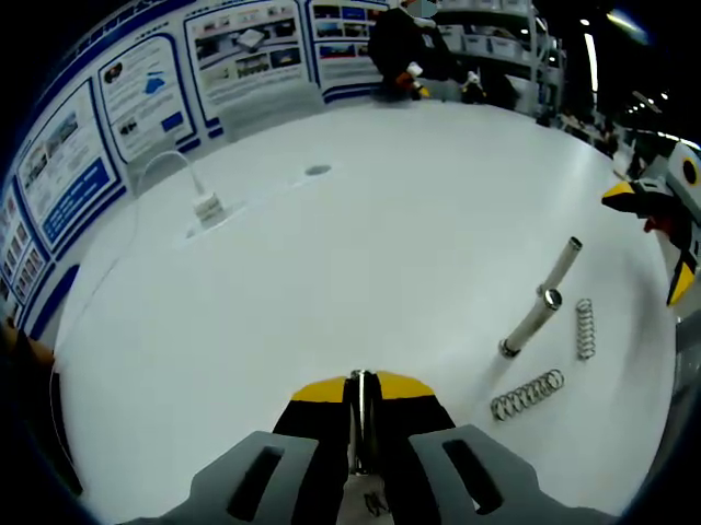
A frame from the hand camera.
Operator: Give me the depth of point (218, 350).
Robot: Point (218, 350) lies at roughly 143 mm from the camera.
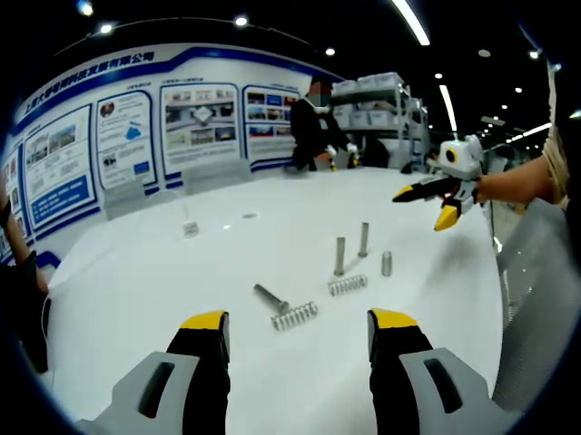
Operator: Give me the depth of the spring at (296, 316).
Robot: The spring at (296, 316) lies at roughly 197 mm from the camera.
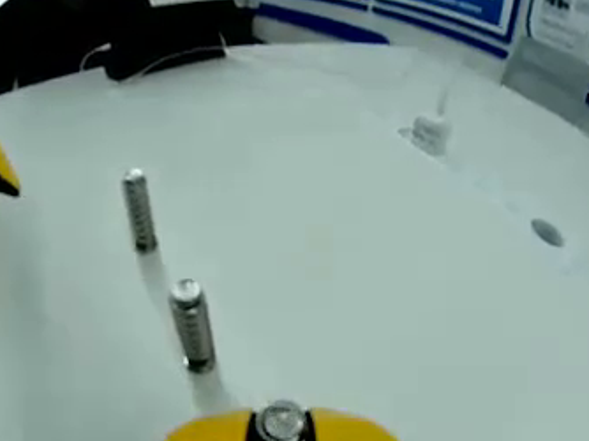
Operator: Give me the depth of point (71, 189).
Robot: Point (71, 189) lies at roughly 281 mm from the camera.
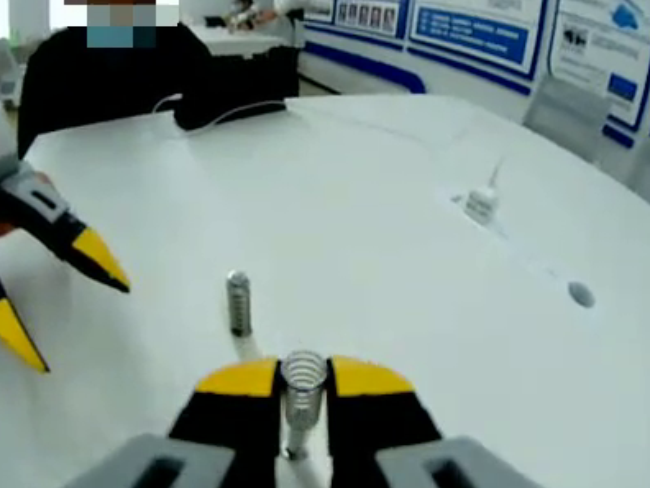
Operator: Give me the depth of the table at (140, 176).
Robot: The table at (140, 176) lies at roughly 403 mm from the camera.
